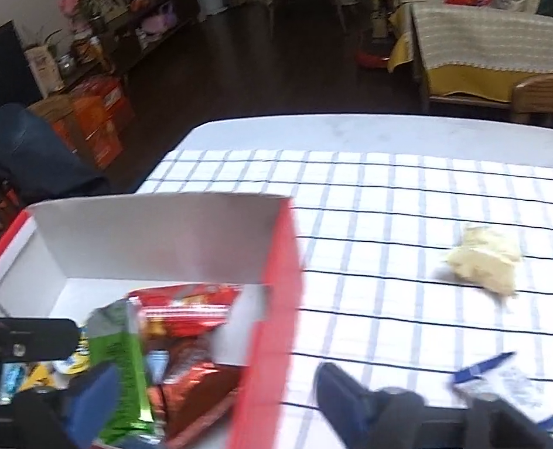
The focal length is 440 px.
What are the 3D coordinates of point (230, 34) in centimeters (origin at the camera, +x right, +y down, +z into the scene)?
(-35.9, -167.9, 357.2)

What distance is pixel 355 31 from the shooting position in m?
3.15

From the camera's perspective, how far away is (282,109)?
2.28m

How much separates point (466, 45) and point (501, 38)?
0.17 metres

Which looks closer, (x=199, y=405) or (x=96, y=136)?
(x=199, y=405)

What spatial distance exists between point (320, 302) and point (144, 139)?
2.12 metres

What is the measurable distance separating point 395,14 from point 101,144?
1.83m

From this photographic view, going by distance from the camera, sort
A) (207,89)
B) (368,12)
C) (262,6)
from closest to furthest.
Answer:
1. (207,89)
2. (368,12)
3. (262,6)

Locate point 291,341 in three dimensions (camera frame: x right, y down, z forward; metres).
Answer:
(0.013, 0.094, 0.343)

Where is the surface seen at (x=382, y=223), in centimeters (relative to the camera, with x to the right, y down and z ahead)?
(11.4, -0.2, 46.1)

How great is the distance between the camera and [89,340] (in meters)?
0.30

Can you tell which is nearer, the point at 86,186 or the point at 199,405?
the point at 199,405

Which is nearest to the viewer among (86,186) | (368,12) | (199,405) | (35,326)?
(35,326)

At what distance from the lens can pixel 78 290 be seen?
0.45 m

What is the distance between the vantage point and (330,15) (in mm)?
3600

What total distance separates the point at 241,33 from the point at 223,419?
372.9 centimetres

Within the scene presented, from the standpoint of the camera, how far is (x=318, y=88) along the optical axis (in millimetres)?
2427

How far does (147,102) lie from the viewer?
8.836ft

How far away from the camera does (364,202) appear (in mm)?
492

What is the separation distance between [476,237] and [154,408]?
304 mm

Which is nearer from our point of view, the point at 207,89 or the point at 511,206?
the point at 511,206

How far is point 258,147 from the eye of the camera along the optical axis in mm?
615

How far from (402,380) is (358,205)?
0.22 m
